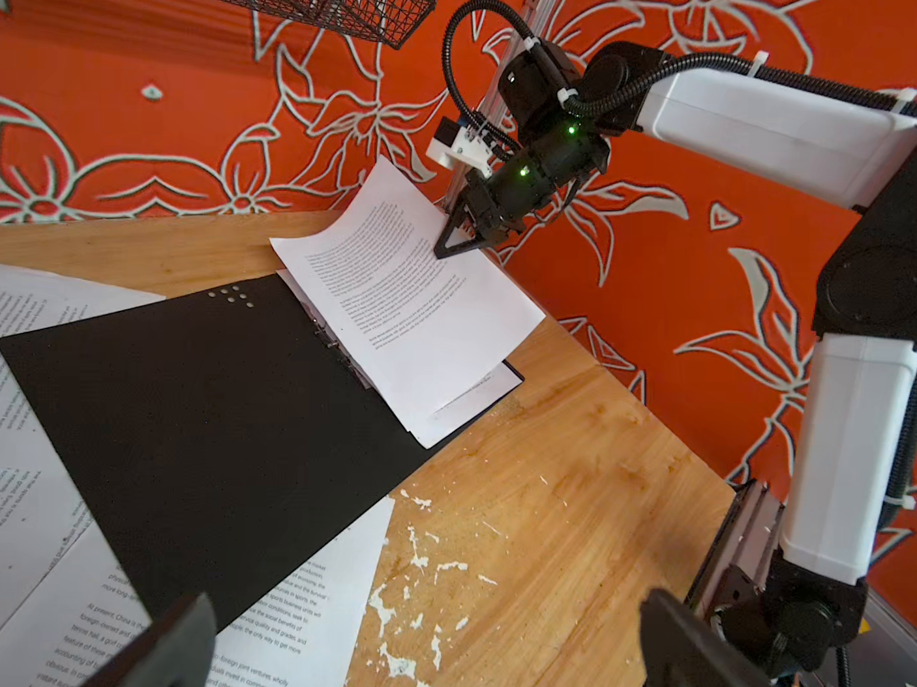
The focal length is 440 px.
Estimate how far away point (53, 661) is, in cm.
26.6
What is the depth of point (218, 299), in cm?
50.9
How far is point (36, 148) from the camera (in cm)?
46.7
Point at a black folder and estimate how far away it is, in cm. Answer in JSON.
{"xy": [224, 440], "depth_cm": 40.0}
